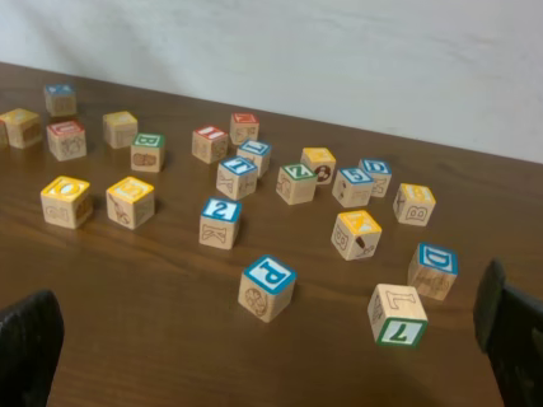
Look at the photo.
I need to line up with the yellow block seen at [68, 188]. How far sideways? Answer in a sentence.
Compared with the fingertips, the yellow block seen at [68, 188] sits off to the side by 0.169 metres to the left.

how far ahead along the gripper direction is the yellow block seen at [68, 188]
Answer in a sentence.
The gripper's remaining advance to be level with the yellow block seen at [68, 188] is 0.240 metres.

